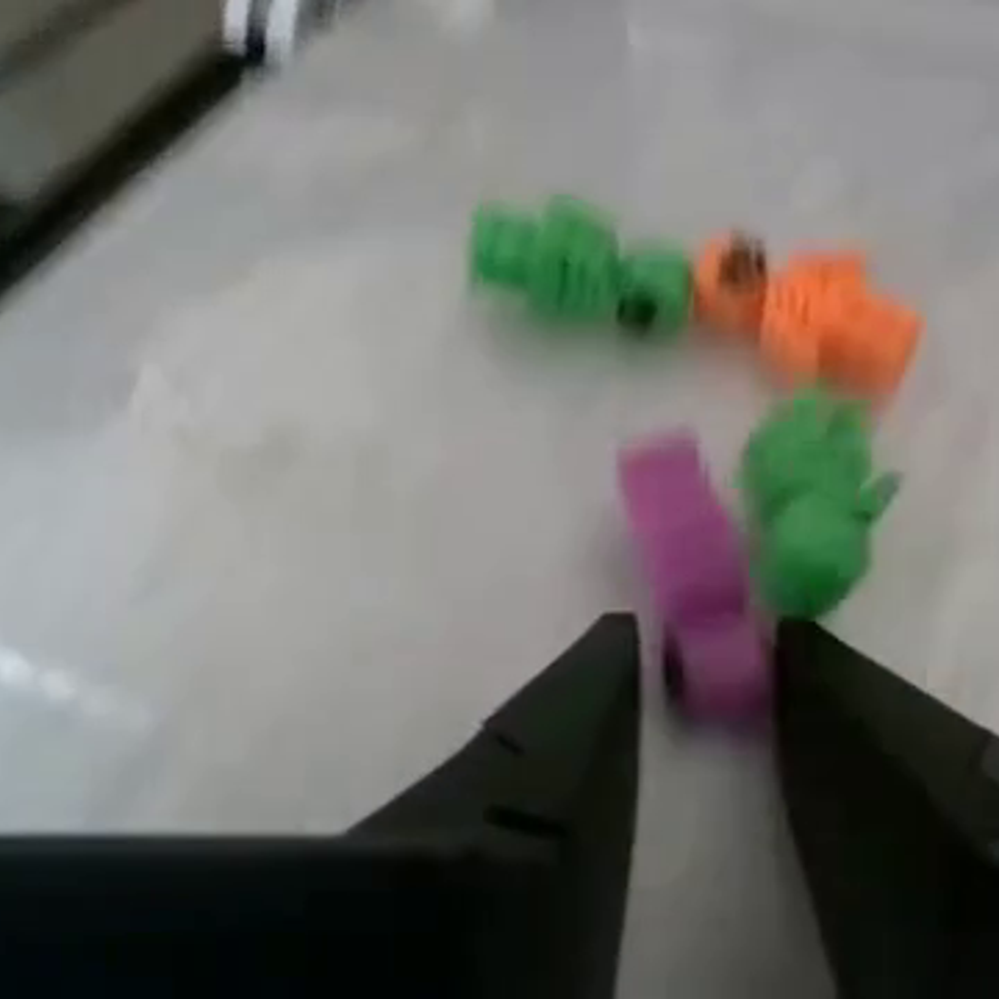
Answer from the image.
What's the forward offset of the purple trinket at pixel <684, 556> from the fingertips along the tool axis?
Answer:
6 millimeters.
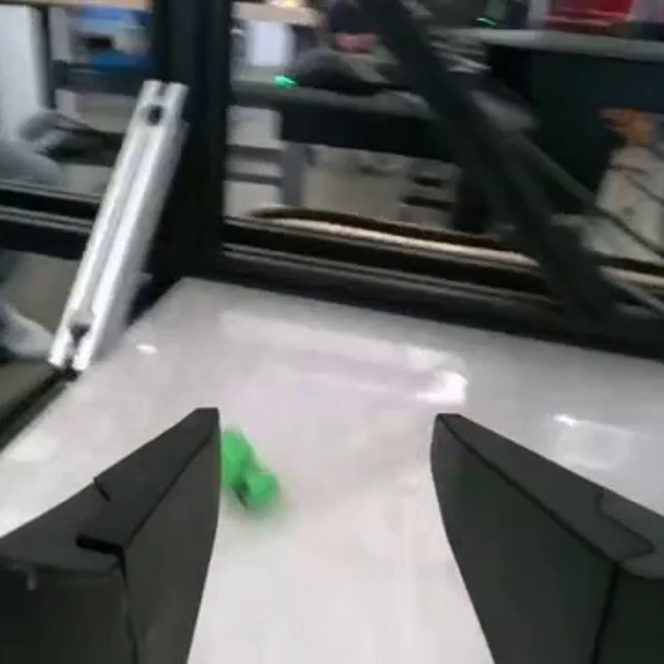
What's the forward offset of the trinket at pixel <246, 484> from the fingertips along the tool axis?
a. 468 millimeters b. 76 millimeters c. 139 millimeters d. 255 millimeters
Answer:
b
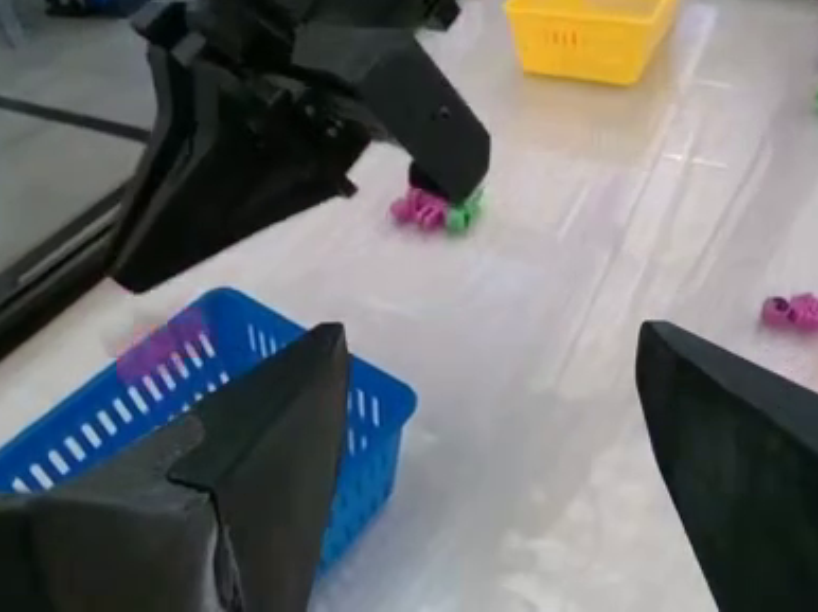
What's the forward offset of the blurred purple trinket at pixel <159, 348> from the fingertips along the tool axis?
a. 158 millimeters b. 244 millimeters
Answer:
a
